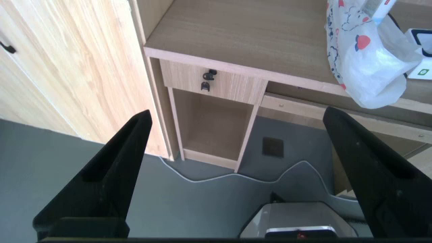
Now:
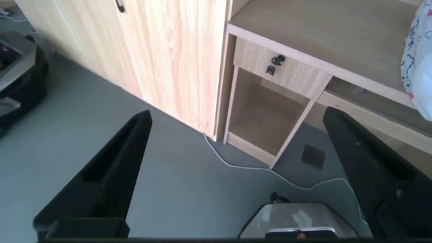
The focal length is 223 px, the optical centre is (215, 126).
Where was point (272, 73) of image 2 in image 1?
[208, 89]
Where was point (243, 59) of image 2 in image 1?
[173, 79]
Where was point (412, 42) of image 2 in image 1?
[332, 33]
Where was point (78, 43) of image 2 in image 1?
out of view
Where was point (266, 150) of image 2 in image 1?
[226, 157]
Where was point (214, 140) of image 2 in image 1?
[172, 160]
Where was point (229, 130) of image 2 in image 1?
[184, 147]
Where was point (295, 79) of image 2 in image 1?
[233, 89]
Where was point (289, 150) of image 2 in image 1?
[249, 148]
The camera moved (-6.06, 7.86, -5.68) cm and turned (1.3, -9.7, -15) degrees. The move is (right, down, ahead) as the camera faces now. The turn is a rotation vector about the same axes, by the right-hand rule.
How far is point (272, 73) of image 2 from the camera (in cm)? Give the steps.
Match in image 1: (208, 89)
Lens distortion: small
Corrected for the turn = (208, 89) rotated by (-1.3, 9.7, 15) degrees = (255, 98)
Disparity in y = 98 - 73 = 25 px
Pixels from centre = 98 - 126 = -28 px
Depth = (focal length · move down - pixels from centre · move ahead) / disparity = (223 · 7.86 - (-28) · (-5.68)) / 25 = (1752.78 - 159.04) / 25 = 1593.74 / 25 = 63.7 cm
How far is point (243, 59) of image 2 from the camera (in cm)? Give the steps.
Match in image 1: (173, 79)
Lens distortion: small
Corrected for the turn = (173, 79) rotated by (-1.3, 9.7, 15) degrees = (224, 81)
Disparity in y = 81 - 59 = 22 px
Pixels from centre = 81 - 126 = -45 px
Depth = (focal length · move down - pixels from centre · move ahead) / disparity = (223 · 7.86 - (-45) · (-5.68)) / 22 = (1752.78 - 255.6) / 22 = 1497.18 / 22 = 68.1 cm
